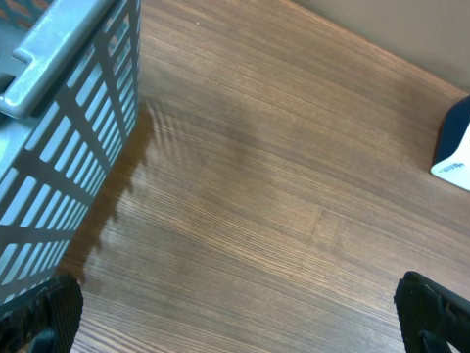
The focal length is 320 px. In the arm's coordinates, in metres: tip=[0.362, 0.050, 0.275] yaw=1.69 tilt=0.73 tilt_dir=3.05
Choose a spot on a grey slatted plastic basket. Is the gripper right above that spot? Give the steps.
Grey slatted plastic basket: pixel (40, 81)
Spot straight below the gripper: (194, 266)
Gap right in the picture: about -0.068 m
Gap up in the picture: about 0.067 m
Picture right, in the arm's axes = (cos(yaw), sin(yaw)) = (cos(1.69), sin(1.69)) = (-0.119, 0.993)
Picture up, in the arm's axes = (-sin(yaw), cos(yaw)) = (-0.993, -0.119)
Move = gap right * picture right + gap up * picture up = -0.068 * (-0.119, 0.993) + 0.067 * (-0.993, -0.119) = (-0.058, -0.075) m
Goal = tip + move = (0.362, 0.050) + (-0.058, -0.075) = (0.304, -0.025) m
Length of the move = sqrt((-0.058)^2 + (-0.075)^2) = 0.095 m
Lined up (within 0.02 m)? 0.095 >= 0.02, so no
